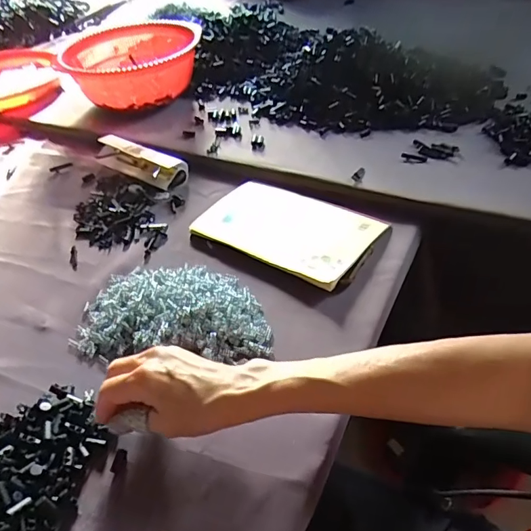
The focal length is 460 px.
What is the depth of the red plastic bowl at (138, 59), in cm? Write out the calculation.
Edge pixels: (57, 58), (200, 38)
True size ≈ 25.3 cm
Size in the image = sqrt((200 - 57)^2 + (58 - 38)^2) = 144 px
Distance = focal length * true size / size in the image = 460 * 25.3 / 144 = 80.8 cm
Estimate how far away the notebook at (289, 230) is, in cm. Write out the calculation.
Edge pixels: (216, 201), (364, 263)
True size ≈ 19.8 cm
Size in the image = sqrt((364 - 216)^2 + (263 - 201)^2) = 160 px
Distance = focal length * true size / size in the image = 460 * 19.8 / 160 = 56.9 cm
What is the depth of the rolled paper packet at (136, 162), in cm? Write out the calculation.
Edge pixels: (97, 141), (189, 174)
True size ≈ 14.1 cm
Size in the image = sqrt((189 - 97)^2 + (174 - 141)^2) = 98 px
Distance = focal length * true size / size in the image = 460 * 14.1 / 98 = 66.2 cm
